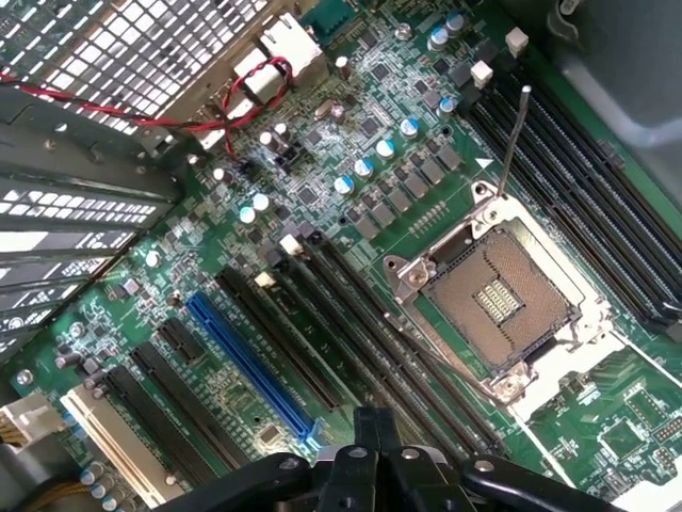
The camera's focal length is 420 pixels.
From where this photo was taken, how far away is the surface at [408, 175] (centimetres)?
About 20.7 cm.
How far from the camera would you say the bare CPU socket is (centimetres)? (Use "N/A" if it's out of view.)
About 20.8 cm.
